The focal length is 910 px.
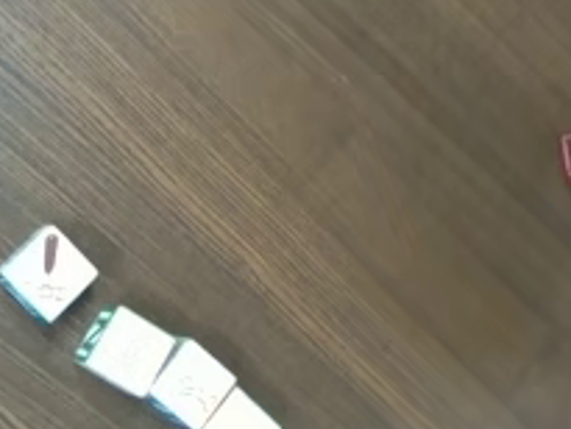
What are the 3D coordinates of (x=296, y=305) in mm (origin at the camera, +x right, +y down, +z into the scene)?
(4, 45, 453)

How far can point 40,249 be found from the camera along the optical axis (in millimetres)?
371

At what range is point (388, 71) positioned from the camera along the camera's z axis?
1.601ft

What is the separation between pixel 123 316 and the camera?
38.4cm

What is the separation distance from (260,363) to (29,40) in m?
0.189

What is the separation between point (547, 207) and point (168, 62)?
0.231 meters

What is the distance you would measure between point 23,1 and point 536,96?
288 millimetres

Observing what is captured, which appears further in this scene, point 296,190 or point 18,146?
point 296,190

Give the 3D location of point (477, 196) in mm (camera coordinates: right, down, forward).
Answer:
(102, -10, 505)

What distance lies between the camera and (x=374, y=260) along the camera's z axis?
47.5 centimetres

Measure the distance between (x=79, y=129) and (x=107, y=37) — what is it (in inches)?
1.85

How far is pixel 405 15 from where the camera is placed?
49.6cm

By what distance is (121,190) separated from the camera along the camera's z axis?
0.419 metres

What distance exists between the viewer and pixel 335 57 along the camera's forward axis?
1.560ft

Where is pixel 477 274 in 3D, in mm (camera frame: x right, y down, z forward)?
(101, 32, 500)

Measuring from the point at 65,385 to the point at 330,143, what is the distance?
0.591 feet

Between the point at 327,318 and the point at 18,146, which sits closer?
the point at 18,146

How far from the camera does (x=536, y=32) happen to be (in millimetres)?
532

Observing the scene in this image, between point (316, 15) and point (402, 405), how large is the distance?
8.09 inches

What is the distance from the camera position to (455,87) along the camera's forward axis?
50.5cm
